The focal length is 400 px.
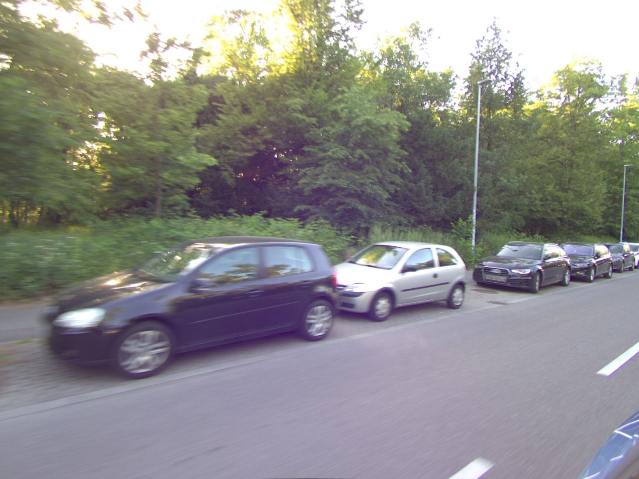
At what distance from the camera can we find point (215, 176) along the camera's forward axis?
2069 cm

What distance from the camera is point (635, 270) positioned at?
21295 millimetres

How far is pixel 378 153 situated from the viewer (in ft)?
55.1

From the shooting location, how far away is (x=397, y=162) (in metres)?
16.7

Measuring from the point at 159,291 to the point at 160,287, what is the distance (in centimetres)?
8

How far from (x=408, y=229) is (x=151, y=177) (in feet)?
34.7

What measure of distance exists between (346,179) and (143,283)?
11.7m

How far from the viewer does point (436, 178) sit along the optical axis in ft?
64.8

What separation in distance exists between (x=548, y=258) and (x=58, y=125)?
13.7 m

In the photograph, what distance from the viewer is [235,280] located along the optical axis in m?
5.13

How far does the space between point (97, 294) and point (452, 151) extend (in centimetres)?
1838

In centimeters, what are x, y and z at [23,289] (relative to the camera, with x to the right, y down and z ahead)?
(-569, 93, 749)

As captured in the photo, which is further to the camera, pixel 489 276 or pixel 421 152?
pixel 421 152

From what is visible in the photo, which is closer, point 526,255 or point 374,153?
point 526,255

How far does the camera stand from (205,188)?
20.8m

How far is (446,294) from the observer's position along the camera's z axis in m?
8.73

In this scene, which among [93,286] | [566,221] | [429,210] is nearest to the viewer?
[93,286]

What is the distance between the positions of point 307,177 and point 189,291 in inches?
485

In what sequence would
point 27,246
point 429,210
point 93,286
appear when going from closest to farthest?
point 93,286 < point 27,246 < point 429,210

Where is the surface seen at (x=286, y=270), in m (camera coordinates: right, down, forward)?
(-0.54, 0.48, 6.33)

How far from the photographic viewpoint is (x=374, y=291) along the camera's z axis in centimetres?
730

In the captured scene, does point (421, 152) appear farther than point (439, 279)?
Yes

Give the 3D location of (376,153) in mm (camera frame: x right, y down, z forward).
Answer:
(2328, -3374, 16278)
